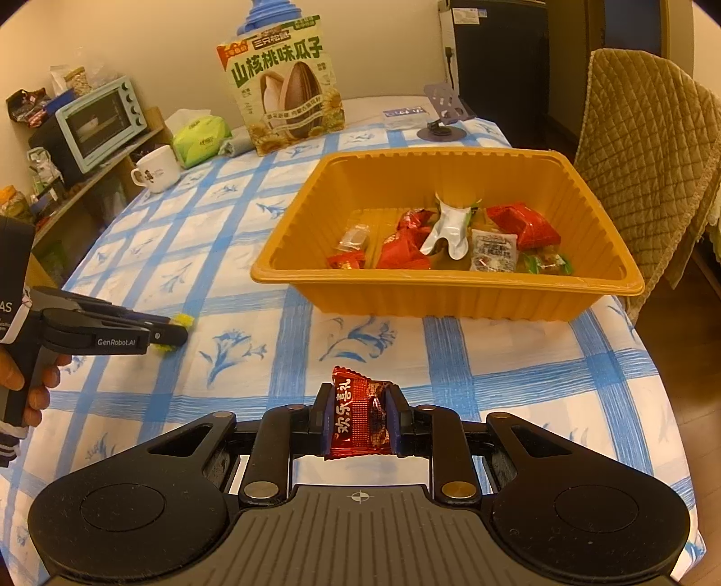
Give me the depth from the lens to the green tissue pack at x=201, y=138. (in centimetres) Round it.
About 64 centimetres.
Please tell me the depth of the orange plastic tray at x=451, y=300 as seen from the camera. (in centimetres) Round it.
About 23 centimetres.
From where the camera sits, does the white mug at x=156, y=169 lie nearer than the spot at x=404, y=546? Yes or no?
No.
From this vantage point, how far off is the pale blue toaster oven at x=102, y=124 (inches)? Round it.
About 35 inches.
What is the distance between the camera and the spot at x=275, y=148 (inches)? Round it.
About 23 inches.
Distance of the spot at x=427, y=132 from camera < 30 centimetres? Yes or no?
No.
